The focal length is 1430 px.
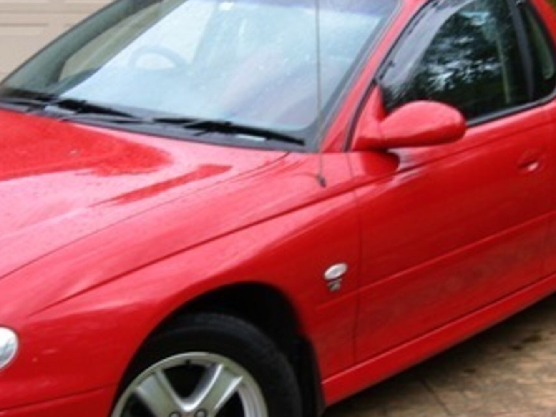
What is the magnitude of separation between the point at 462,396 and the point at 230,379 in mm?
1586

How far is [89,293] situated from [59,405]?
311mm

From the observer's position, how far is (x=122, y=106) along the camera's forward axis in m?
5.15

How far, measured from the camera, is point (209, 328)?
4.20 metres

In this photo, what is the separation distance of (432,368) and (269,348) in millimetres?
1709

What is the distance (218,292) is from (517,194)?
1640 millimetres

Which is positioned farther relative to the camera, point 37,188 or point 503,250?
point 503,250

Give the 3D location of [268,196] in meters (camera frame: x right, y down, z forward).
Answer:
(-0.03, -0.04, 4.48)

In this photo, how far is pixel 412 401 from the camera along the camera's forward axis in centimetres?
555

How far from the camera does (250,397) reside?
4369 mm

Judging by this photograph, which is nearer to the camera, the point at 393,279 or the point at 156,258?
the point at 156,258

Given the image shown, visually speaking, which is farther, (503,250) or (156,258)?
(503,250)

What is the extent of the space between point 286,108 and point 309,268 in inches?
26.2

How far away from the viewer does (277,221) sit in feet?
14.6

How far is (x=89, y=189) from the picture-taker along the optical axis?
173 inches

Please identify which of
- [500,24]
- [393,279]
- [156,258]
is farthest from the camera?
[500,24]

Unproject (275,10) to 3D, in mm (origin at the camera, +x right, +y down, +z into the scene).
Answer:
(-7, -745, 5391)

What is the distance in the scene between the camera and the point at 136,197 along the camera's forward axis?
4322mm

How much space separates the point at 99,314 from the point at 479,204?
73.0 inches

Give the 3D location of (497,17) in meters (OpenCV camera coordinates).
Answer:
(0.89, -0.77, 5.77)

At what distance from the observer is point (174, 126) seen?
4932 millimetres

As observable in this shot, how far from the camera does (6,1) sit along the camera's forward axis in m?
9.73

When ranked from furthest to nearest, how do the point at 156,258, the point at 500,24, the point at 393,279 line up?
the point at 500,24
the point at 393,279
the point at 156,258
